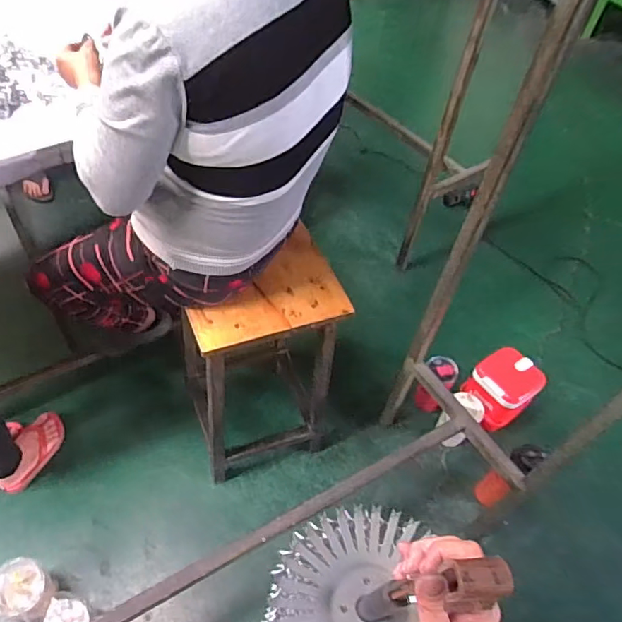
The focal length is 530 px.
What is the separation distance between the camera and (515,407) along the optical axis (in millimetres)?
1500

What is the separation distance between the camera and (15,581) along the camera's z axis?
105.3 cm

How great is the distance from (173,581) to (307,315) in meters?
0.569

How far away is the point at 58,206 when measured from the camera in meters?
2.067

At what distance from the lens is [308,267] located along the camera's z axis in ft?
3.527

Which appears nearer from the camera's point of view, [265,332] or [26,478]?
[265,332]

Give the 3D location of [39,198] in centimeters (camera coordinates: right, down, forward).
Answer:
(-107.2, -44.4, 205.7)

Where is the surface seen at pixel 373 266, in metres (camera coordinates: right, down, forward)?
(0.235, -0.166, 2.099)

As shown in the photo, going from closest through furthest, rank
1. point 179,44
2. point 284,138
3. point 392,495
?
point 179,44 → point 284,138 → point 392,495

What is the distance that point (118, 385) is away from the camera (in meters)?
1.572

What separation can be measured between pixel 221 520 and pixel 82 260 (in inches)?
31.03

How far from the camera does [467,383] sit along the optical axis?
156.9 centimetres

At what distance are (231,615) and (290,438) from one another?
459 mm

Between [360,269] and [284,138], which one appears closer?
[284,138]

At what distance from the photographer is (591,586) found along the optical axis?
4.754 feet

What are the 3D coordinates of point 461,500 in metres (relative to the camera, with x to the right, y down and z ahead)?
(0.425, 0.542, 1.503)

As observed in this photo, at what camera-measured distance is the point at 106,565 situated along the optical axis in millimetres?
1253

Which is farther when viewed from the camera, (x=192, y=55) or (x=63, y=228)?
(x=63, y=228)

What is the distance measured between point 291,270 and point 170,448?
715mm

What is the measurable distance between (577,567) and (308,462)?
0.788m

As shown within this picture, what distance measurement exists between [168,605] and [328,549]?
0.905 meters

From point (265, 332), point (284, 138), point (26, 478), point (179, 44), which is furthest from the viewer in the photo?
point (26, 478)

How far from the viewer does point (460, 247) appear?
99.9 centimetres
